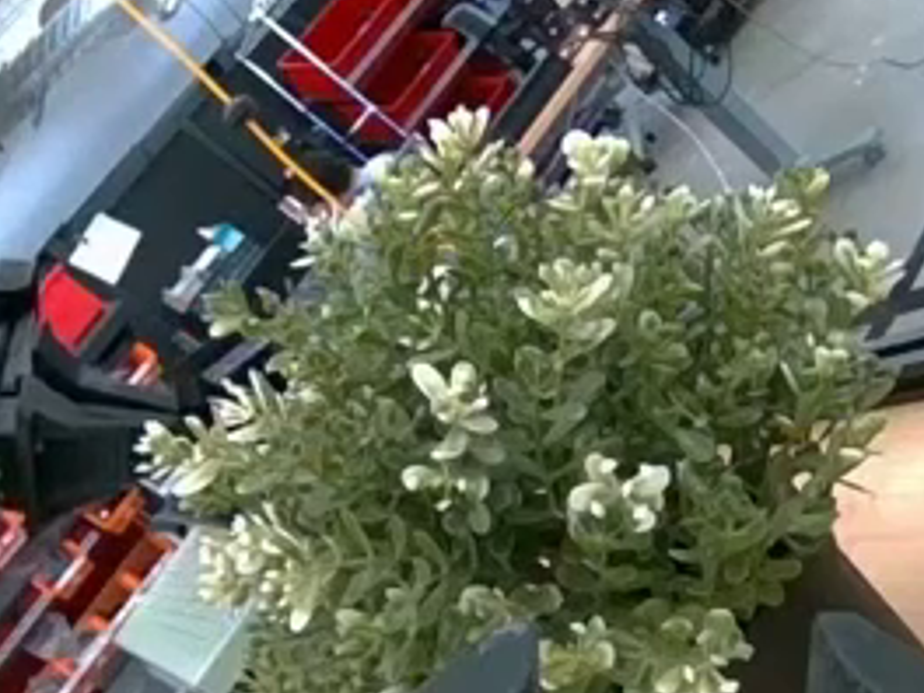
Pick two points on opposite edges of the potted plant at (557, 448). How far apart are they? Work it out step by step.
True span ≈ 14.4 cm
Endpoints: (273, 372), (831, 522)
Span in pixels = √((831 - 273)² + (522 - 372)²) = 578 px
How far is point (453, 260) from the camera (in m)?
0.27
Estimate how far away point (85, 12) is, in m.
3.64
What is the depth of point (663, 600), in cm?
25.1
